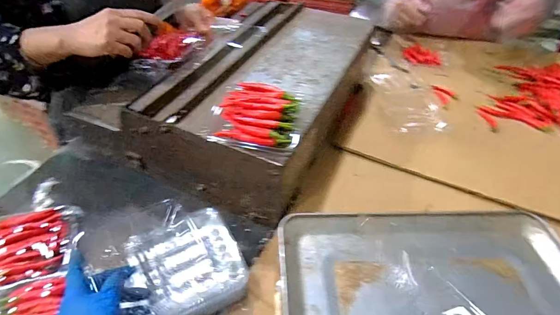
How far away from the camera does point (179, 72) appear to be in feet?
1.828

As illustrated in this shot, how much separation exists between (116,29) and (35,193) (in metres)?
0.329

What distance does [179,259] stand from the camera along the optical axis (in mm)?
429

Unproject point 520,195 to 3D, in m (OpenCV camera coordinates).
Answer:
(0.421, 0.068, 0.583)

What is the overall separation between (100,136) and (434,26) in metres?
0.914

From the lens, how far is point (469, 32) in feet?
3.050

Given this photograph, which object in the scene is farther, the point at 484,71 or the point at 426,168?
the point at 484,71

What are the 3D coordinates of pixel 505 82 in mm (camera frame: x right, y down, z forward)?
(533, -175, 795)

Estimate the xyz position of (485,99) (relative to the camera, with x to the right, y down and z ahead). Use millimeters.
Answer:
(463, -131, 755)

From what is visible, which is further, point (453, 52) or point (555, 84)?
point (453, 52)

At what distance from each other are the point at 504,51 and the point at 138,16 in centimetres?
90.3

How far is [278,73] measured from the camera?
56.5 cm

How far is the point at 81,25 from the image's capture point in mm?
501

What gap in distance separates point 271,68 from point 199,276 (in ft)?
1.209

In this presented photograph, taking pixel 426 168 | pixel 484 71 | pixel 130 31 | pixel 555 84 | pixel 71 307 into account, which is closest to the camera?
pixel 71 307

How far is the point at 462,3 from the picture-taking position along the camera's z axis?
0.888 m

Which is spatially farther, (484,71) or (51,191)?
(484,71)

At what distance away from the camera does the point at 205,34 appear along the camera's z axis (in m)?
0.678

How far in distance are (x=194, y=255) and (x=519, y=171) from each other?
0.595m

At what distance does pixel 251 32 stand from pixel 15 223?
54.3cm

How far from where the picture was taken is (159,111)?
0.495m

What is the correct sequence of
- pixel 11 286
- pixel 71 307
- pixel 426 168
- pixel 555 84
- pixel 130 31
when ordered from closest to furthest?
pixel 71 307
pixel 11 286
pixel 130 31
pixel 426 168
pixel 555 84

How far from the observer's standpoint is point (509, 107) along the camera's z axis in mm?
727
